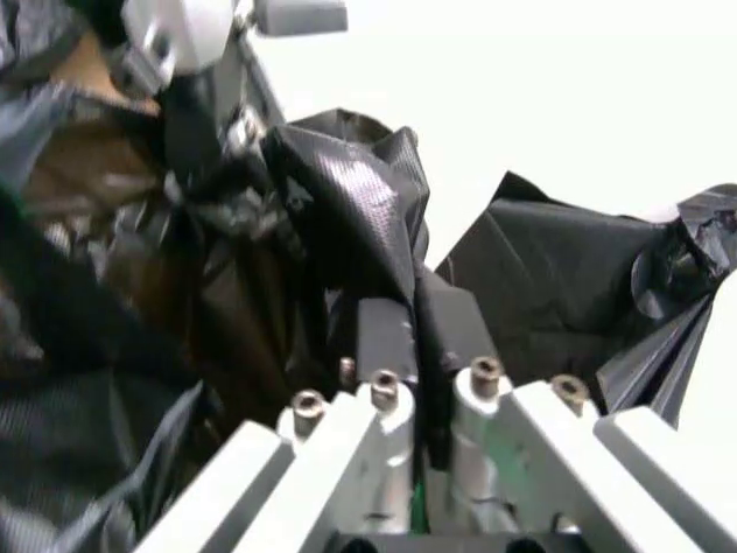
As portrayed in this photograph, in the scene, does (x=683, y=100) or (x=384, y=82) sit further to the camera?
(x=384, y=82)

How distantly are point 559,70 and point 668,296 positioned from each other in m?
0.22

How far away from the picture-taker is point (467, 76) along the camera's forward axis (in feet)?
1.63

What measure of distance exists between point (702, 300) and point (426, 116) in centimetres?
34.1

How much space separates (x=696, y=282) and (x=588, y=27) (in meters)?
0.23

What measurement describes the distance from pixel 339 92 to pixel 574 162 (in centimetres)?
35.0

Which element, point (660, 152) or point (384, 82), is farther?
point (384, 82)

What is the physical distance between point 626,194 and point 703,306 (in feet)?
0.36

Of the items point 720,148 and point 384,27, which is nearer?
point 720,148

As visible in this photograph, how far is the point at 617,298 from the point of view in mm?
388

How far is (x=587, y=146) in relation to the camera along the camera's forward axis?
0.42m

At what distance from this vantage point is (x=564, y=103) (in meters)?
0.44

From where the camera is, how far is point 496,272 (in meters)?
0.44

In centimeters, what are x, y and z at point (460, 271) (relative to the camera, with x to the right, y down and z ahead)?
(11.0, -0.4, 46.2)

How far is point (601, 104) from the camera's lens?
16.48 inches

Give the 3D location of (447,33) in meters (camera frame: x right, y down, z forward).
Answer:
(0.105, -0.245, 0.513)

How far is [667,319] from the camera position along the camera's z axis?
13.88 inches

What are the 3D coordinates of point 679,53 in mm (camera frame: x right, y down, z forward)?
(313, -169, 385)

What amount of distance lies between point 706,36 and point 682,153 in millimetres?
85

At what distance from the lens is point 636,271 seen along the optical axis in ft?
1.23

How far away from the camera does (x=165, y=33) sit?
0.13 metres
